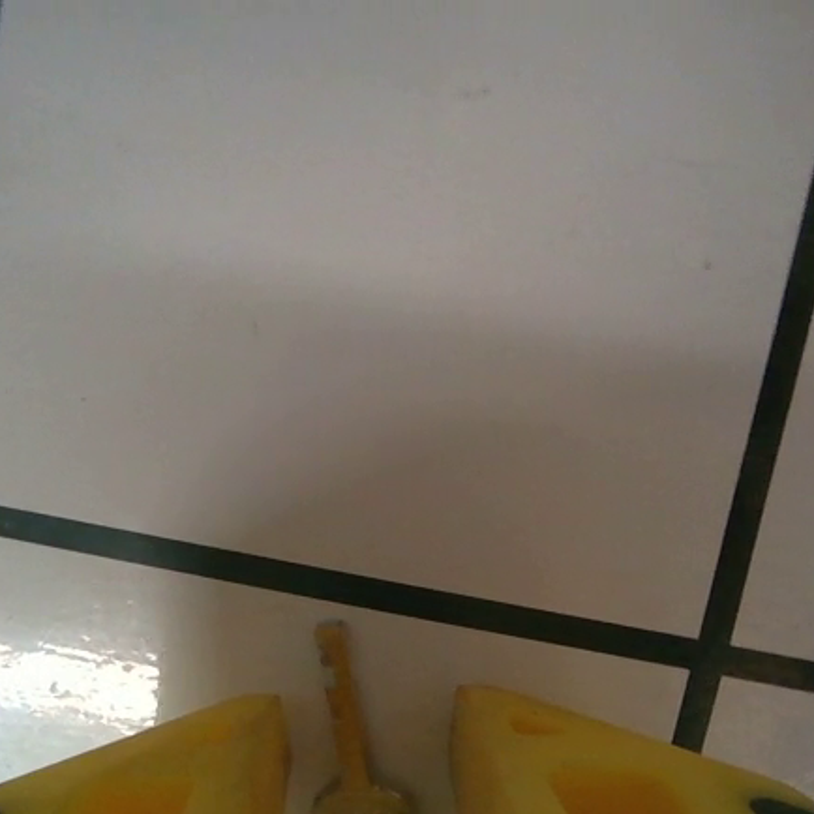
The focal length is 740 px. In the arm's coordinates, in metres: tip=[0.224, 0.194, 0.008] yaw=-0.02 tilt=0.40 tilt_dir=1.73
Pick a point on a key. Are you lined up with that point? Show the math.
Key: at (355, 798)
Spot straight below the gripper: (366, 731)
Error right in the image ≈ -0.002 m
Error up in the image ≈ -0.008 m
Image right, in the arm's axes = (cos(yaw), sin(yaw)) = (cos(-0.02), sin(-0.02)) = (1.000, -0.020)
Image up, in the arm's axes = (-sin(yaw), cos(yaw)) = (0.020, 1.000)
Move = error right · image right + error up · image up = -0.002 · (1.000, -0.020) + (-0.008) · (0.020, 1.000) = (-0.002, -0.008) m
New position = tip + move = (0.224, 0.194) + (-0.002, -0.008) = (0.222, 0.186) m
Distance to move = √((-0.002)² + (-0.008)²) = 0.008 m
Lined up (within 0.02 m)? 0.008 < 0.02, so yes
